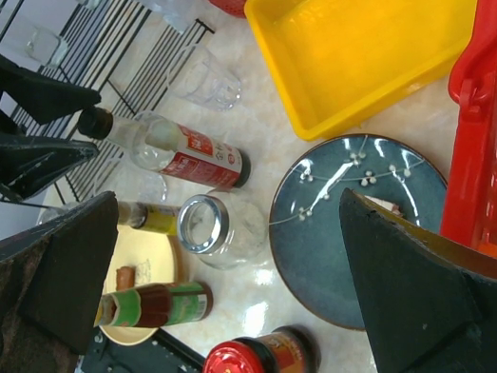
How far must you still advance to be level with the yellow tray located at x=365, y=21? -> Looks like 0.366 m.
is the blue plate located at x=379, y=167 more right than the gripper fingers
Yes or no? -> Yes.
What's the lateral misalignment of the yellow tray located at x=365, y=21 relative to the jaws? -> Something like 0.173 m to the right.
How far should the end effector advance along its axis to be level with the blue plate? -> Around 0.174 m to go.
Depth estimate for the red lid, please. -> Close to 0.333 m.
